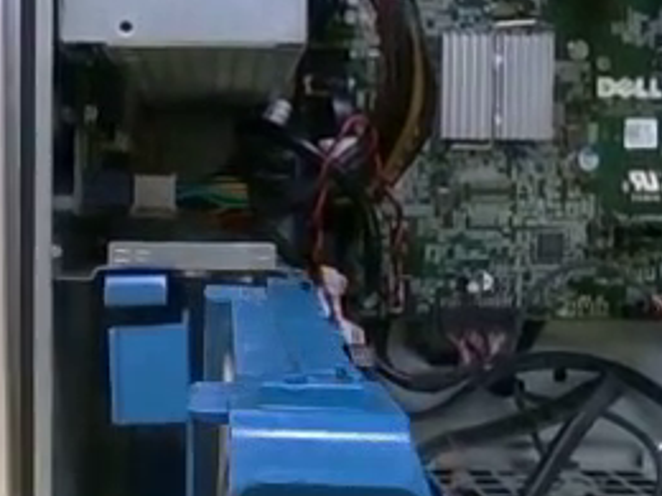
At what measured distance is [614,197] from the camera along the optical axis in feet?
1.369

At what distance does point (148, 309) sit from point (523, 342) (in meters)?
0.204

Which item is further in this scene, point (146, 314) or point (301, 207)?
point (301, 207)

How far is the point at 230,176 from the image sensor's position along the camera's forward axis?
1.217 feet

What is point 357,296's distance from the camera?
0.394 m

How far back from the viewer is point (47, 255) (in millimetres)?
244

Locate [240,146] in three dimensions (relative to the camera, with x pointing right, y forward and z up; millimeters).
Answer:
(-34, 370, 37)

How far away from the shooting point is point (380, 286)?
0.360 meters

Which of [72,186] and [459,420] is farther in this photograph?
[459,420]

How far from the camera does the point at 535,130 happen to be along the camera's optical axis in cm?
40.6

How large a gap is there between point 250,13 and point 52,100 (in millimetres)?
54

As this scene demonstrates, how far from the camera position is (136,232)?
0.996ft

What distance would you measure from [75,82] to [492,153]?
0.628ft

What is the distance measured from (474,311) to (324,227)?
0.083 metres

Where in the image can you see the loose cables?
(370,189)

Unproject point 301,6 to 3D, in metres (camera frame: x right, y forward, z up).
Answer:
(-0.008, 0.256, 0.061)

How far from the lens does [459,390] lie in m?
0.407

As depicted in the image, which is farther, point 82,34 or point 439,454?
point 439,454
